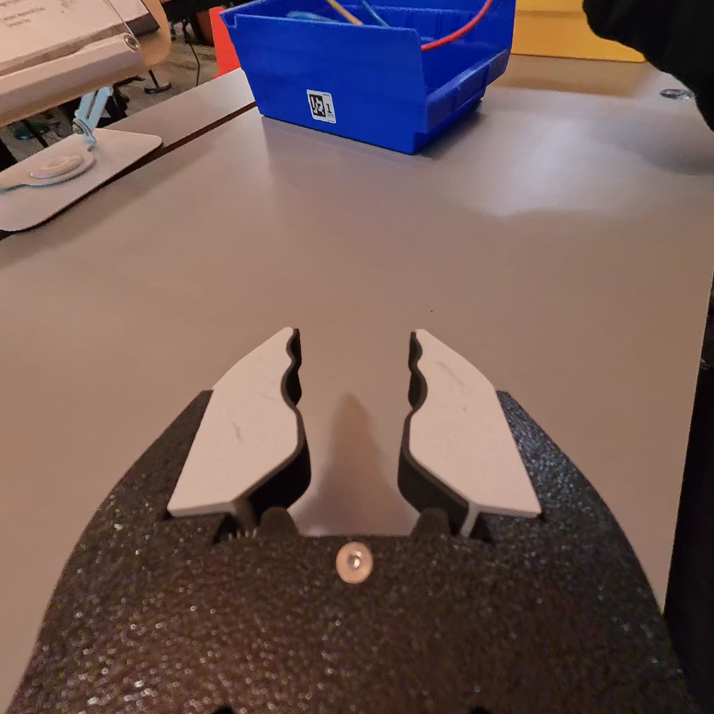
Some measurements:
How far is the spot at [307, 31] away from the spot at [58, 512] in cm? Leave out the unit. 45.9
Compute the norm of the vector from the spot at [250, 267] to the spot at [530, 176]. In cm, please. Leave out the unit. 29.6
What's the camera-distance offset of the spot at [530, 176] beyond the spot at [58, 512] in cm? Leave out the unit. 14.4
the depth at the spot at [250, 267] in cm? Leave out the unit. 26.4
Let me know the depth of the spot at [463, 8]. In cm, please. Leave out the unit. 37.5
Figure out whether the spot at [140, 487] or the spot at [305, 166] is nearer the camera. spot at [140, 487]
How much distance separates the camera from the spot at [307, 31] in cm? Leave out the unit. 30.9
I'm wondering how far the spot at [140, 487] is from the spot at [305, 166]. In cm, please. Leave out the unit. 38.6
